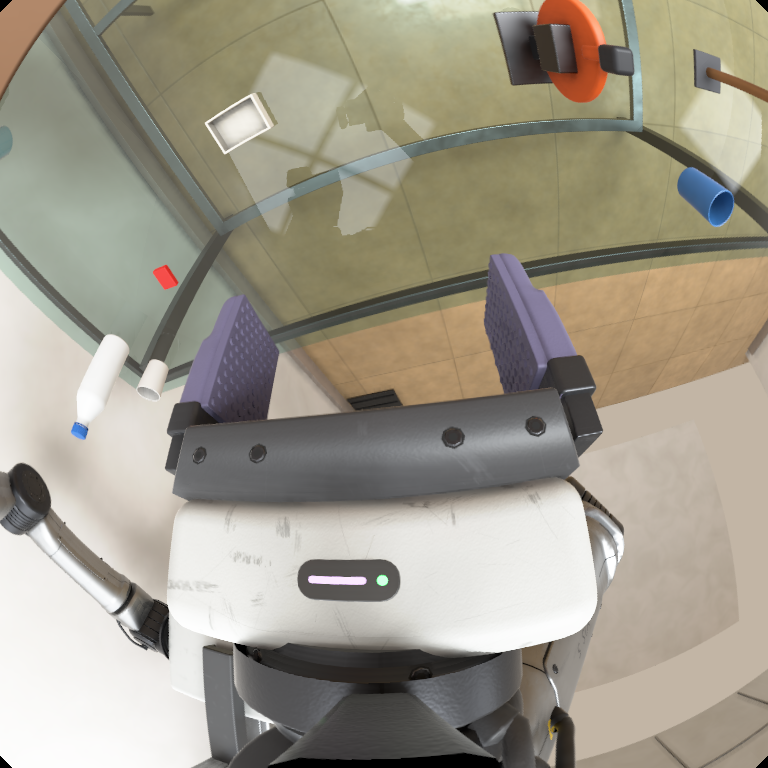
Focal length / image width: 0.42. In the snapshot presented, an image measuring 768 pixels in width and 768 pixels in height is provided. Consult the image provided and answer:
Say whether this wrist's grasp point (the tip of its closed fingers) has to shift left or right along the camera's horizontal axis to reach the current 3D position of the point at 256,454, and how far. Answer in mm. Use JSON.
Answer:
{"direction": "left", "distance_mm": 23}

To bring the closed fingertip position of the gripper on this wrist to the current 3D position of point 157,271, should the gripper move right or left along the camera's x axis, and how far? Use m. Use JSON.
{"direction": "left", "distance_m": 0.327}

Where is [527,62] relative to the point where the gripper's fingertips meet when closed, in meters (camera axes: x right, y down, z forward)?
(0.147, -0.286, 0.053)

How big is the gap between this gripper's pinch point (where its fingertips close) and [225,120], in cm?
31.0

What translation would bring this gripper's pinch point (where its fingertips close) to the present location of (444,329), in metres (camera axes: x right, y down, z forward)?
(0.320, -0.251, 1.509)

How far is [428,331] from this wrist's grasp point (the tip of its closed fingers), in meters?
1.556

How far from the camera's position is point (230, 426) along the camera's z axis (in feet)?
0.242

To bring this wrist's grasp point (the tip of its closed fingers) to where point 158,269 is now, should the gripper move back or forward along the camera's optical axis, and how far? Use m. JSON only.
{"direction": "forward", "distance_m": 0.244}

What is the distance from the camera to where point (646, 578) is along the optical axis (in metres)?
2.380

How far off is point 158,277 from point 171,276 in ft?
0.077

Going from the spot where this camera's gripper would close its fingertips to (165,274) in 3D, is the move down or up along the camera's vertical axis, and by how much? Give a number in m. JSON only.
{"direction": "up", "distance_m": 0.129}

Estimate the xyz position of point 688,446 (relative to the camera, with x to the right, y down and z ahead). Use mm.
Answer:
(4107, 843, 2906)

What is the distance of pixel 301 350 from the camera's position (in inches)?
67.06

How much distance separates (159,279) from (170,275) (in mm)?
23

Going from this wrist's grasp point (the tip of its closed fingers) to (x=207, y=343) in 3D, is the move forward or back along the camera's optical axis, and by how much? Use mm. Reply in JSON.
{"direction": "back", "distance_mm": 24}

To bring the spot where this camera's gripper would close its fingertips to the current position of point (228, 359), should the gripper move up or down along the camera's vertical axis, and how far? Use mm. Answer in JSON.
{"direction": "down", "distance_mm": 23}

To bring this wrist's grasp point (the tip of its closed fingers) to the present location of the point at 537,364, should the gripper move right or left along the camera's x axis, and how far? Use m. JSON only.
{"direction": "right", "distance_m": 0.046}

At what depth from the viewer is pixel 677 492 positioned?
8.897 ft

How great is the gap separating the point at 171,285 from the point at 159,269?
3.3 cm

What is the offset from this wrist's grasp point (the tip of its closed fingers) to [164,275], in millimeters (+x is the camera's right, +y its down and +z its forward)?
(-318, -129, 253)
